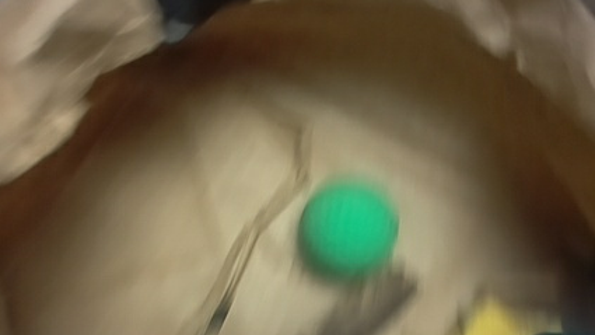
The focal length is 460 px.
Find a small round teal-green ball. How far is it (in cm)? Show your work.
Pixel: (349, 219)
Endpoints: (298, 229), (398, 229)
Size in pixels = 398 - 298 = 100 px
Actual size ≈ 4.2 cm
Distance from the camera = focal length × actual size / size in pixels = 460 × 4.2 / 100 = 19.3 cm
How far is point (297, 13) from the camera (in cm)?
18.4
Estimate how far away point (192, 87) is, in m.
0.219
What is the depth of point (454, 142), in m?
0.227
